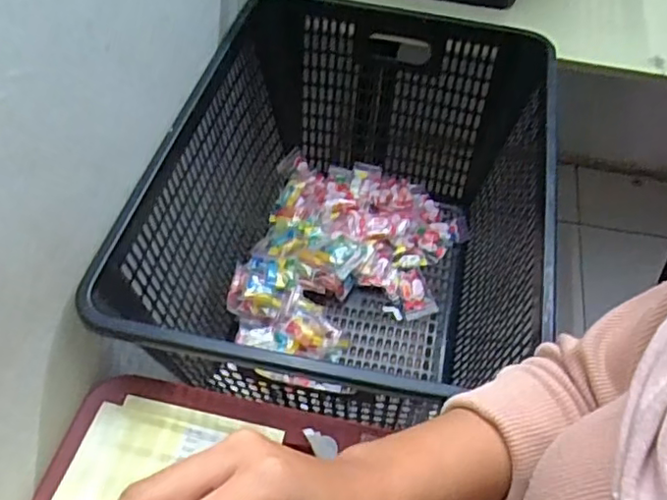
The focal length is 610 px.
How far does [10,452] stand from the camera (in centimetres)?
53.2

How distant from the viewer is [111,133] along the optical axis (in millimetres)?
597

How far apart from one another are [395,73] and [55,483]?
27.20 inches

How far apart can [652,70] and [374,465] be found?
817 millimetres

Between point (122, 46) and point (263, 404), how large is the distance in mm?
369

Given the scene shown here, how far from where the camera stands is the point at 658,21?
3.556 ft

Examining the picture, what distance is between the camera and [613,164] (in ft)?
5.826

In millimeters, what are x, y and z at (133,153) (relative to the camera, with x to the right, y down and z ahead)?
(-203, -99, 639)

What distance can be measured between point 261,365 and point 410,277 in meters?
0.471

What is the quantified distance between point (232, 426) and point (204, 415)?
0.099 ft

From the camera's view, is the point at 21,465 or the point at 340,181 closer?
the point at 21,465

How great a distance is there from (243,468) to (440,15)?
78.8 centimetres

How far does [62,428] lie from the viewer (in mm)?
611

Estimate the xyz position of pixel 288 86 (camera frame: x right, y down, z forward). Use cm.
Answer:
(-6.9, -25.6, 96.1)

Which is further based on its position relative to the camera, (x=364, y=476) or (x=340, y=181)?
(x=340, y=181)

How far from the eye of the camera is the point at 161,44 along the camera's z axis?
2.184 ft

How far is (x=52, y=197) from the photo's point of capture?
1.711 feet

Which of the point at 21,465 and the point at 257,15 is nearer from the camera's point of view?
the point at 21,465

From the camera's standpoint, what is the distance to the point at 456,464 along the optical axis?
29.3 centimetres

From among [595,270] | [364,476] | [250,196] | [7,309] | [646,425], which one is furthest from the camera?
[595,270]

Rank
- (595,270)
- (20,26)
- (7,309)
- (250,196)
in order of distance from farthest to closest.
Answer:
(595,270) > (250,196) > (7,309) > (20,26)

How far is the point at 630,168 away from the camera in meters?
1.780

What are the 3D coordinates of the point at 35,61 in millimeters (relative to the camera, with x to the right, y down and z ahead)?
(-218, -139, 465)
